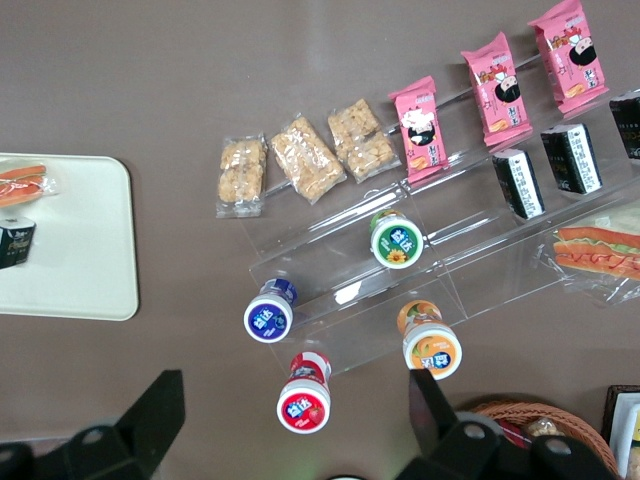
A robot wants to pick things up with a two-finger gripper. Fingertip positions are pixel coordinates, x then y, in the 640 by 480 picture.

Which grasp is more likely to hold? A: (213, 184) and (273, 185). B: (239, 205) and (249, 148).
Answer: A

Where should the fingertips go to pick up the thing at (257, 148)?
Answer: [[216, 176], [272, 178]]

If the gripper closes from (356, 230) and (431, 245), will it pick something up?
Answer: Yes

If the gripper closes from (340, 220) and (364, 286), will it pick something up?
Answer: No

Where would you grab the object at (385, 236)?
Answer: [[365, 254], [423, 222]]

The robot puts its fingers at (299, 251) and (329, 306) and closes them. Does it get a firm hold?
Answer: No

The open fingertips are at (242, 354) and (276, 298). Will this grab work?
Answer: No

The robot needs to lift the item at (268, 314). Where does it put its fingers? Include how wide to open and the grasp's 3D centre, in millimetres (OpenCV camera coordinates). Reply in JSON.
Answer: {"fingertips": [[244, 297], [300, 324]], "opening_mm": 75, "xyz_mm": [-63, 86, 469]}

